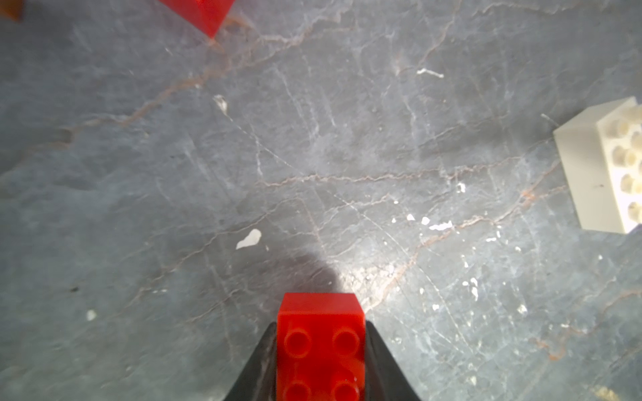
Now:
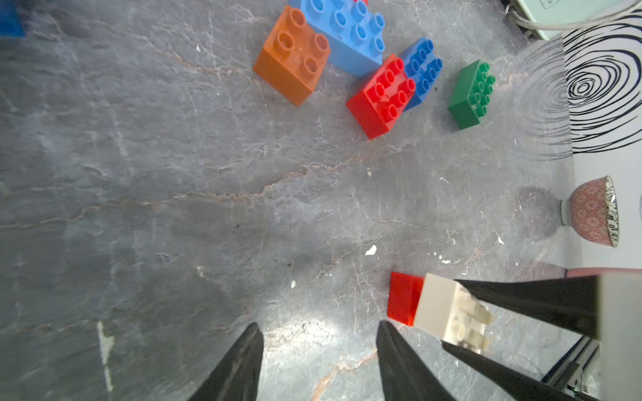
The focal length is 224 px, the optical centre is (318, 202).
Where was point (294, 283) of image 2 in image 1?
[92, 313]
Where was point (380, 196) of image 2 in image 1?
[258, 142]
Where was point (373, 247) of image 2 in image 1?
[253, 232]
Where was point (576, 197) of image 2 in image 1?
out of view
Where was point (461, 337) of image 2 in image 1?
moved
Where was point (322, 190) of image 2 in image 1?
[115, 161]
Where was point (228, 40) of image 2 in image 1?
out of view
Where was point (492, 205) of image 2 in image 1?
[580, 95]
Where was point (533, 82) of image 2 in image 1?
out of view
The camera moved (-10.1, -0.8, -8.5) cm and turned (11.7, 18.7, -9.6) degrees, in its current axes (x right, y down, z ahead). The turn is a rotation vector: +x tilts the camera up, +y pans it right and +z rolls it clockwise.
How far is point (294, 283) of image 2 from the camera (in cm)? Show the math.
Match in image 1: (92, 313)
Lens distortion: small, but non-square pixels can throw off triangulation
Depth ≈ 13.0 cm
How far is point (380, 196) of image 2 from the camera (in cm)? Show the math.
Match in image 1: (258, 142)
Lens distortion: small
Corrected for the turn = (258, 142) rotated by (-11.7, -18.7, 9.6) degrees = (182, 167)
Disparity in x = 182 − 380 = -198 px
Pixels from centre = 182 − 318 = -136 px
Depth = (focal length × move right − pixels from centre × move ahead) ÷ disparity = (224 × (-10.1) − (-136) × (-8.5)) ÷ (-198) = (-2262.4 − 1156) ÷ (-198) = -3418.4 ÷ (-198) = 17.3 cm
